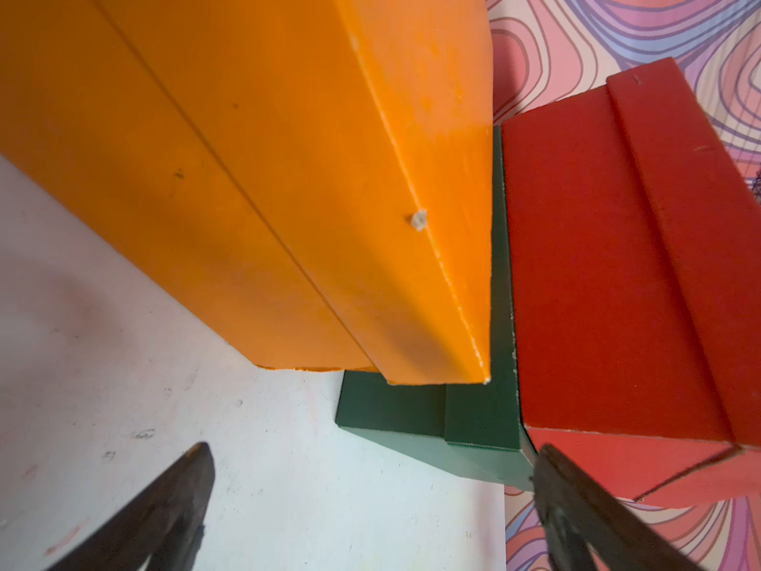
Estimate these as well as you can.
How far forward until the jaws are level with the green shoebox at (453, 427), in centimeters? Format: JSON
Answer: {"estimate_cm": 6.4}
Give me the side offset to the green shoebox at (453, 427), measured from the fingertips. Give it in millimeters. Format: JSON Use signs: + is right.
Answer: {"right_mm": 49}
